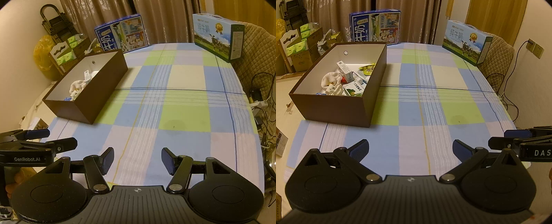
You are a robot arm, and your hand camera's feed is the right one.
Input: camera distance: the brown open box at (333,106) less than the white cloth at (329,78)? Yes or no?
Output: Yes.
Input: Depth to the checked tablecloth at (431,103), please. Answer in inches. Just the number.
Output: 16.8
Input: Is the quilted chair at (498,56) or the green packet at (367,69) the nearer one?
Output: green packet
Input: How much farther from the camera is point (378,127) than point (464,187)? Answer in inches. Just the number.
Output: 11.5
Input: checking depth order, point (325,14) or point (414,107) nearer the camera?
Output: point (414,107)
